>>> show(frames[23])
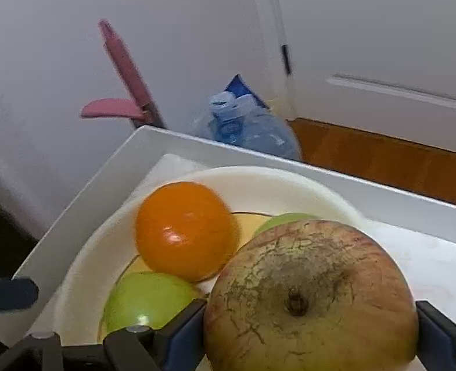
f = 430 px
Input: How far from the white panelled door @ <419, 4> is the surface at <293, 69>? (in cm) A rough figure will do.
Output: 49
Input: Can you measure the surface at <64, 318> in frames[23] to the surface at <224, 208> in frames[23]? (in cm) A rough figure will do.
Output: 12
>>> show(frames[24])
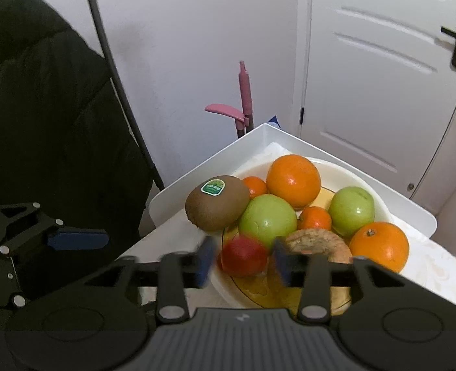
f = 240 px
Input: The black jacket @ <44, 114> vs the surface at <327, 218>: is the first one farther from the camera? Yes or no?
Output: Yes
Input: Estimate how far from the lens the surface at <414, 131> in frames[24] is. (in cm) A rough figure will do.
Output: 85
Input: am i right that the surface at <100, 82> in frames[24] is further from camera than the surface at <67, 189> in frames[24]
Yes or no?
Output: Yes
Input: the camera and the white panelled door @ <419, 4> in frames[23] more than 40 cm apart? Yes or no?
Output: Yes
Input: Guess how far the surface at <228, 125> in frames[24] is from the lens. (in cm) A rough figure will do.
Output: 101
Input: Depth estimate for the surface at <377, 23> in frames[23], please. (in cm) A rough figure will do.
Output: 108
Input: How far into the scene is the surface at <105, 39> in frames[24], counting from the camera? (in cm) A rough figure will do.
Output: 33
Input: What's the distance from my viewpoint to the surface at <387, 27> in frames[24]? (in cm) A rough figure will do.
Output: 67
